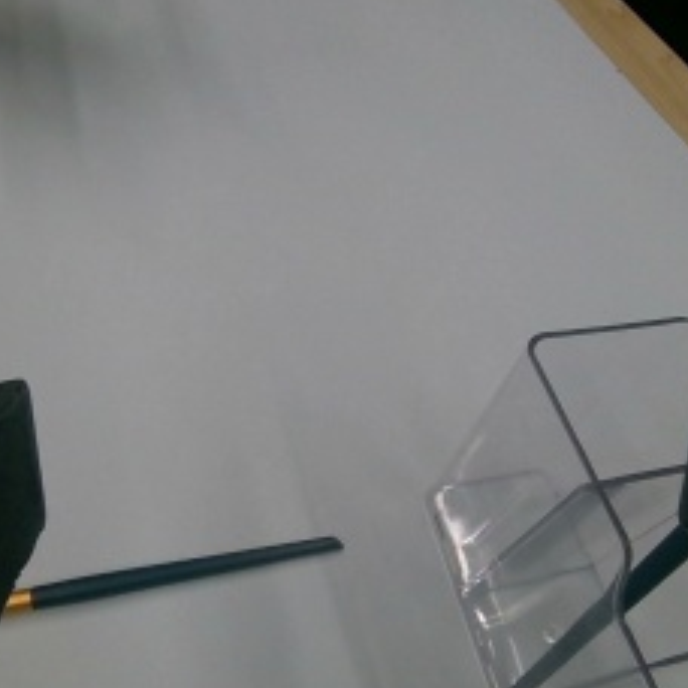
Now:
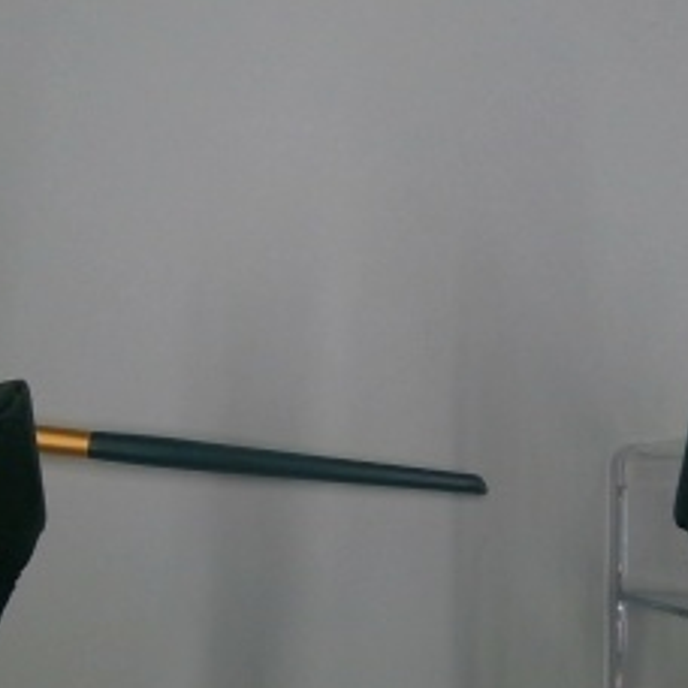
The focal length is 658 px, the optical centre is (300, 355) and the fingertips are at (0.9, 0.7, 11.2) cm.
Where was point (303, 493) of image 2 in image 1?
[206, 586]
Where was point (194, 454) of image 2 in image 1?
[114, 581]
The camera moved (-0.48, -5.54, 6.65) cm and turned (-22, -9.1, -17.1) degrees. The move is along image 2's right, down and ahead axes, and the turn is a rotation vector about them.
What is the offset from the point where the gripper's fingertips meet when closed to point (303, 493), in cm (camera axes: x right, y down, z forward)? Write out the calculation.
In image 1: (206, 586)
Lens distortion: small
Corrected for the turn = (206, 586) rotated by (22, 9.1, 17.1) degrees = (290, 306)
Disparity in y = 306 − 493 = -187 px
Pixels from centre = 306 − 355 = -49 px
Depth = (focal length × move down − pixels from centre × move ahead) ÷ disparity = (658 × (-5.54) − (-49) × 6.65) ÷ (-187) = (-3645.32 − (-325.85)) ÷ (-187) = -3319.47 ÷ (-187) = 17.8 cm
Right of the camera = (x − centre x) × depth ÷ focal length = (303 − 300) × 17.8 ÷ 658 = 0.1 cm
Down from the camera = (y − centre y) × depth ÷ focal length = (493 − 355) × 17.8 ÷ 658 = 3.7 cm
Offset = (right, down, depth) − fingertips = (0.1, 3.7, 17.8) − (0.9, 0.7, 11.2) = (-0.8, 3.0, 6.6) cm
Between the fingers? no
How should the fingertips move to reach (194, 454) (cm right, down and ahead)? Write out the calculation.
In image 1: (114, 581)
Lens distortion: small
Corrected for the turn = (114, 581) rotated by (22, 9.1, 17.1) degrees = (210, 276)
Disparity in y = 276 − 454 = -178 px
Pixels from centre = 276 − 355 = -79 px
Depth = (focal length × move down − pixels from centre × move ahead) ÷ disparity = (658 × (-5.54) − (-79) × 6.65) ÷ (-178) = (-3645.32 − (-525.35)) ÷ (-178) = -3119.97 ÷ (-178) = 17.5 cm
Right of the camera = (x − centre x) × depth ÷ focal length = (194 − 300) × 17.5 ÷ 658 = -2.8 cm
Down from the camera = (y − centre y) × depth ÷ focal length = (454 − 355) × 17.5 ÷ 658 = 2.6 cm
Offset = (right, down, depth) − fingertips = (-2.8, 2.6, 17.5) − (0.9, 0.7, 11.2) = (-3.7, 1.9, 6.3) cm
Between the fingers? no
